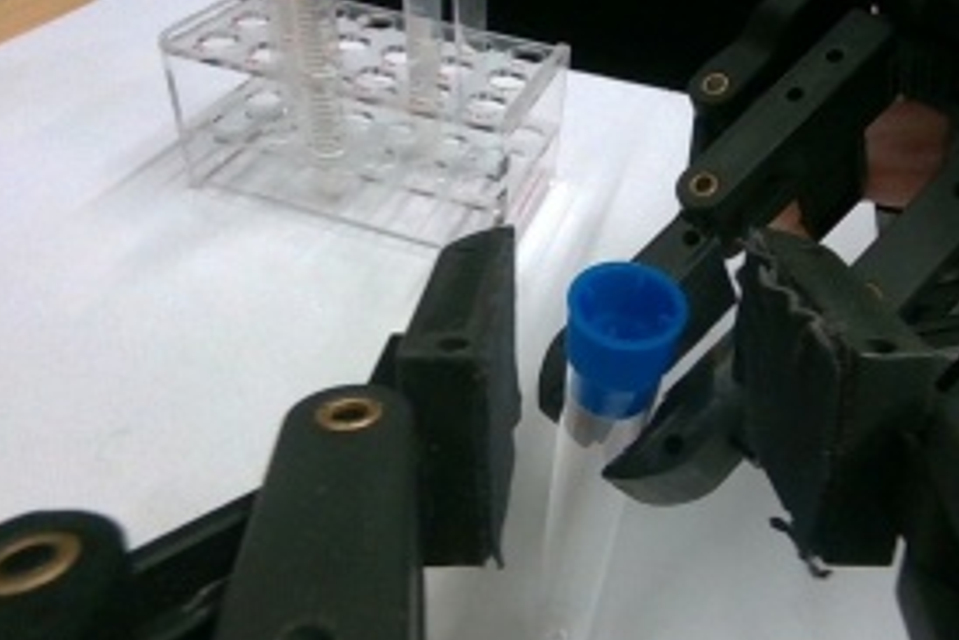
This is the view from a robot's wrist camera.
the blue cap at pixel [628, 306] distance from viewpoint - 0.109 m
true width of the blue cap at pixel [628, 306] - 0.015 m
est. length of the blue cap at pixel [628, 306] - 0.022 m
